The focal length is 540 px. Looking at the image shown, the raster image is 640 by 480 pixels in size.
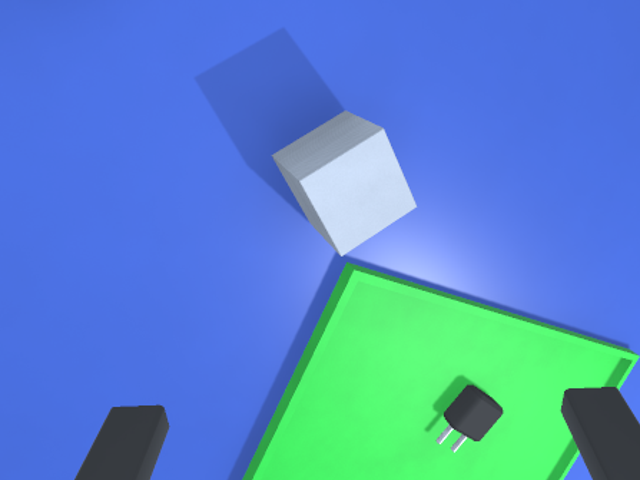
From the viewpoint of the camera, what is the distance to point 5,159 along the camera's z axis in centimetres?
23.6

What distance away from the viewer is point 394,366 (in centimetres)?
35.8

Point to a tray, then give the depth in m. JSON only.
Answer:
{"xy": [388, 421], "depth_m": 0.377}

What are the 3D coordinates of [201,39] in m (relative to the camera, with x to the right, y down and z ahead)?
(-0.052, -0.089, 0.244)

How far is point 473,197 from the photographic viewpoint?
1.086 ft

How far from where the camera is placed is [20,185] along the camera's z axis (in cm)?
24.2

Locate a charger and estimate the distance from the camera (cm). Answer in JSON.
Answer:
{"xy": [470, 416], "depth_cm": 37.9}

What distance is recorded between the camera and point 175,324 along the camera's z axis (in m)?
0.29

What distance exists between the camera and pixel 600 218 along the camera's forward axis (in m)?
0.38

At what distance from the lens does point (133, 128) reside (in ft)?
0.82

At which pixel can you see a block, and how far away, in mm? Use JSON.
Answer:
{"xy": [345, 179], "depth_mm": 244}

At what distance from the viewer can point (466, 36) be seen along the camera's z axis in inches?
11.31
